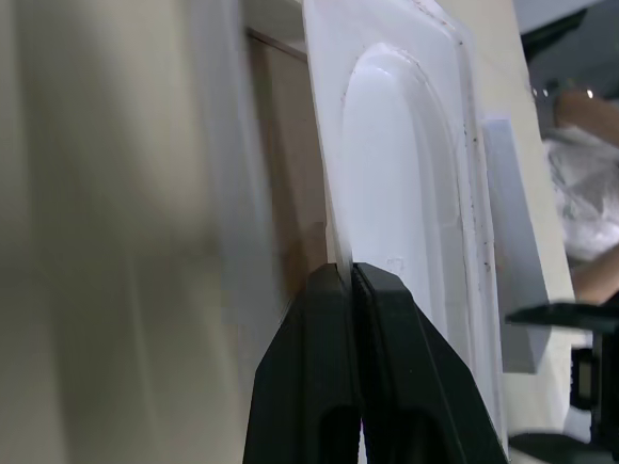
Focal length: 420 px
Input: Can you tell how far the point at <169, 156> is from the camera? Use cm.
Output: It's roughly 13 cm from the lens.
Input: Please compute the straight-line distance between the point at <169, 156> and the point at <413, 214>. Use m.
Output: That's roughly 0.10 m.
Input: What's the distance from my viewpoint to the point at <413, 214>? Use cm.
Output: Roughly 17 cm from the viewpoint.
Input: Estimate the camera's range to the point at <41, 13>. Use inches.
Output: 4 in from the camera.
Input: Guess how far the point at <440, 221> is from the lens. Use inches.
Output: It's roughly 7 in from the lens.
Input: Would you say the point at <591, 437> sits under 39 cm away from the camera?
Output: Yes.
